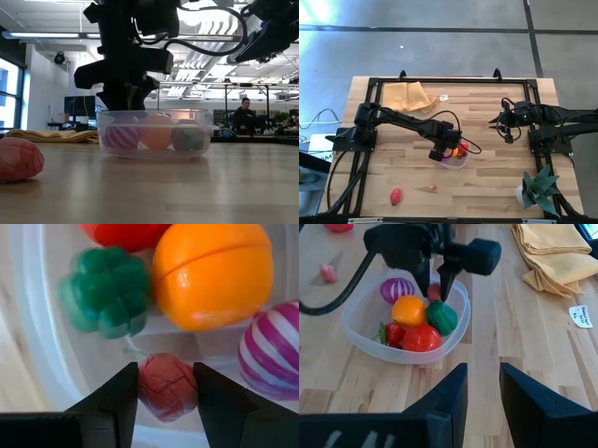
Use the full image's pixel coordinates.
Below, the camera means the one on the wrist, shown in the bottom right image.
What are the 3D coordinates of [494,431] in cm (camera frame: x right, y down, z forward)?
(5.9, 12.3, 25.5)

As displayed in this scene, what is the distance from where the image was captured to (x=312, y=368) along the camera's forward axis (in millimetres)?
292

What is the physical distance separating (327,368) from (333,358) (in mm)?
16

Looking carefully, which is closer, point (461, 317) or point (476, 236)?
point (461, 317)

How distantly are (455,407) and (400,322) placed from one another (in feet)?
0.812

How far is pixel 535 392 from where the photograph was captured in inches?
2.67

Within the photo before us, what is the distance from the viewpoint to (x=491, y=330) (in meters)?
0.349

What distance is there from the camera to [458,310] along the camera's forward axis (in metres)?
0.352

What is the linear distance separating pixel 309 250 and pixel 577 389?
0.566 metres

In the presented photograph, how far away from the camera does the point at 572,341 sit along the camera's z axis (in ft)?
1.130

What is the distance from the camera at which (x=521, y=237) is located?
0.505 metres

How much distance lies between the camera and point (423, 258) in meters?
0.242

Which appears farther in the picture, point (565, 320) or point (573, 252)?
point (573, 252)

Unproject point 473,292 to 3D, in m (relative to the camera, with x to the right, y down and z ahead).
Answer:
(0.050, -0.086, 0.399)

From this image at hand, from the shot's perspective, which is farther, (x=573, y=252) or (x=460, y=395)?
(x=573, y=252)

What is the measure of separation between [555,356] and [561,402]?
303 millimetres

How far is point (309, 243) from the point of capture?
453 millimetres

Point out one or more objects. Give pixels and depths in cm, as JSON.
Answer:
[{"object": "strawberry", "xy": [393, 333], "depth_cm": 30.2}]
